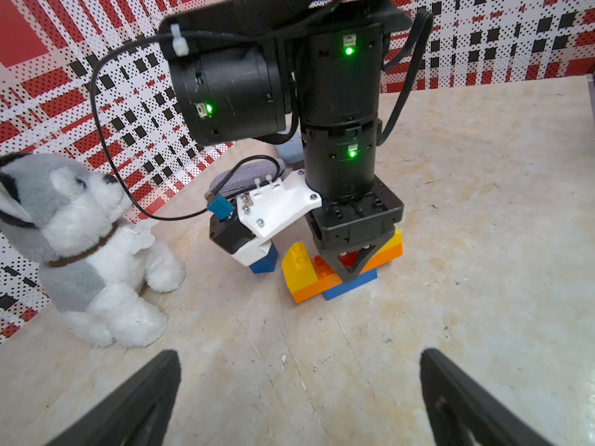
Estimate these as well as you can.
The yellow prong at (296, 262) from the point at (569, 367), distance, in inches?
Around 8.9 inches.

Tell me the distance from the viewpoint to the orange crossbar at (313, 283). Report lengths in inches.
Around 10.1 inches.

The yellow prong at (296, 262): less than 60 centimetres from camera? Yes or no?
Yes.

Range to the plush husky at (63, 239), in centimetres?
Around 25.4 centimetres.

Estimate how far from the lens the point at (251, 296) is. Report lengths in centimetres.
Around 32.4 centimetres.

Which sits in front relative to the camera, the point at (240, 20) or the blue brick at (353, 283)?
The point at (240, 20).

